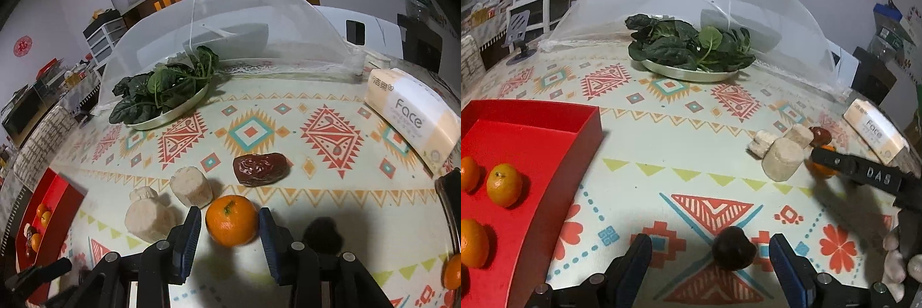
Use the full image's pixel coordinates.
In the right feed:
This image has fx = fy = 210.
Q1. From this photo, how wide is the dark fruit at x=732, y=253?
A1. roughly 1.0 in

